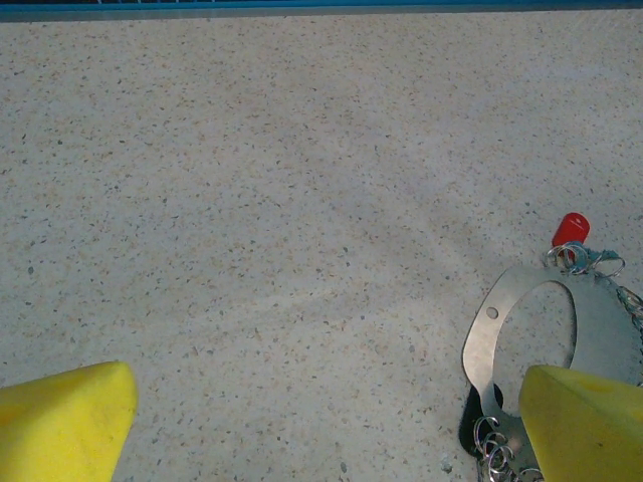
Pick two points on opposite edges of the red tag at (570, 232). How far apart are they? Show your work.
True size ≈ 2.4 cm
Opposite edges: (558, 226), (585, 239)
Apparent size = √((585 - 558)² + (239 - 226)²) = 30 px
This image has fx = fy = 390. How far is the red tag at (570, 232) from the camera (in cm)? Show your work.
Distance = focal length · true size / apparent size = 390 · 2.4 / 30 = 31.2 cm
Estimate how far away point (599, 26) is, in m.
0.47
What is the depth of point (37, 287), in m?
0.25
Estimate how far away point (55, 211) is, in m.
0.27
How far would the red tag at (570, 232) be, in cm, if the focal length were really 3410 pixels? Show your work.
Distance = focal length · true size / apparent size = 3410 · 2.4 / 30 = 272.8 cm
